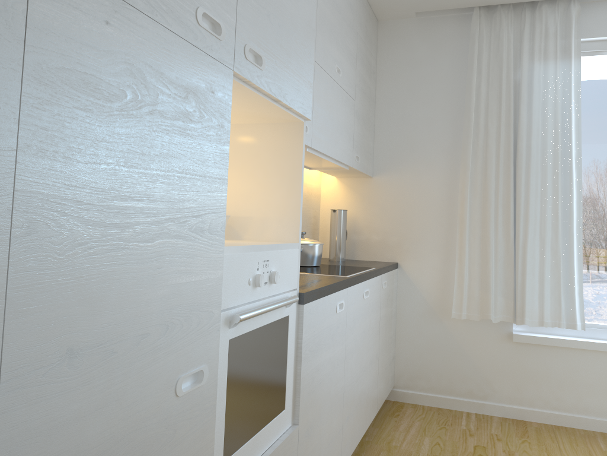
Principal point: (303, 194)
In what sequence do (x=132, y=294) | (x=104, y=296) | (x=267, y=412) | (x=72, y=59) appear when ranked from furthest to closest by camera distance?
(x=267, y=412) → (x=132, y=294) → (x=104, y=296) → (x=72, y=59)

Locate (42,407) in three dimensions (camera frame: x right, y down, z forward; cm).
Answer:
(-37, 30, 75)

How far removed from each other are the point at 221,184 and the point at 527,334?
2837 millimetres

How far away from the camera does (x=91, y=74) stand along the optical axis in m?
0.83

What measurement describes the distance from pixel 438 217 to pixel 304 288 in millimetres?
1943

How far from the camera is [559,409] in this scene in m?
3.30

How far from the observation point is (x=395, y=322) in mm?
3653

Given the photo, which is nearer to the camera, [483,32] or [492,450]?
[492,450]

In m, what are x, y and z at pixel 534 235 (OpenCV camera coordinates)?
(1.46, 0.26, 3.32)

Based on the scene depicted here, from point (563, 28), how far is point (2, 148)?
11.8 feet

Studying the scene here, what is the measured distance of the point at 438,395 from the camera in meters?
3.54

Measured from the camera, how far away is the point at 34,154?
72 centimetres

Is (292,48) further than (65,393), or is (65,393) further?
(292,48)

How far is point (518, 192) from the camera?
11.1ft

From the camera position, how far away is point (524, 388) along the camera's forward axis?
3.37m

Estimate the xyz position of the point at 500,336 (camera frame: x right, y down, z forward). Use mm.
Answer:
(1289, 927, 3441)

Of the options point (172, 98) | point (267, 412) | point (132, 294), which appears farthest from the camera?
point (267, 412)

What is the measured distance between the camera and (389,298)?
3.39m

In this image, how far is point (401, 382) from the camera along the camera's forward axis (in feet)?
11.9

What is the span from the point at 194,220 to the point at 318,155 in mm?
1582

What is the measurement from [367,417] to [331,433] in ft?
2.46

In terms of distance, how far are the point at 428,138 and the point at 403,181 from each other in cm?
34
